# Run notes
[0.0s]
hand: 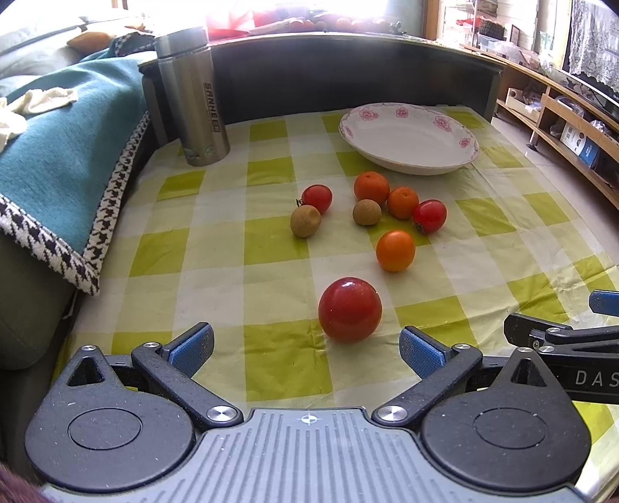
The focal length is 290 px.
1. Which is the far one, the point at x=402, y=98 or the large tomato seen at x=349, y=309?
the point at x=402, y=98
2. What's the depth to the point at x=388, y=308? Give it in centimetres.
21 centimeters
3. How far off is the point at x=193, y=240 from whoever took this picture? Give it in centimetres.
26 centimeters
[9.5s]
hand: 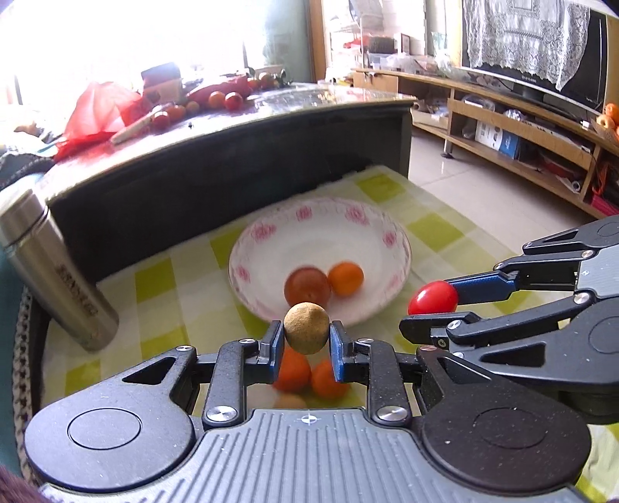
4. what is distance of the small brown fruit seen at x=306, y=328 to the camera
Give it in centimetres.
14 centimeters
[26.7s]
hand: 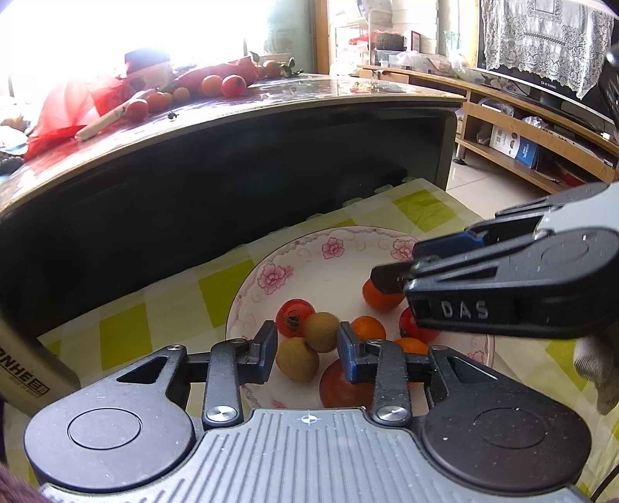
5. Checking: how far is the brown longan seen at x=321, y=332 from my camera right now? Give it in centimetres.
17 centimeters
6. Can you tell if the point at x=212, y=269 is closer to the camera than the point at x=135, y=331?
no
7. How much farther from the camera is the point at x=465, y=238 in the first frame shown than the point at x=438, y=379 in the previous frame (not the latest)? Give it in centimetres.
18 centimeters
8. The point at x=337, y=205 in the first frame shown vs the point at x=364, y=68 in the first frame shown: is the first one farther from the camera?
no
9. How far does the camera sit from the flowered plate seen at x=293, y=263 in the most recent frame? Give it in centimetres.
23 centimeters
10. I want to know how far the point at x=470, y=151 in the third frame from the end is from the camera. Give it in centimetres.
30 centimeters
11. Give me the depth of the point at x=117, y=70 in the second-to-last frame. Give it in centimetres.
161 centimeters
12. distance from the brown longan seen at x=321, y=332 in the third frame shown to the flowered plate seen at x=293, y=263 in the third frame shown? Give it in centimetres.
8 centimeters
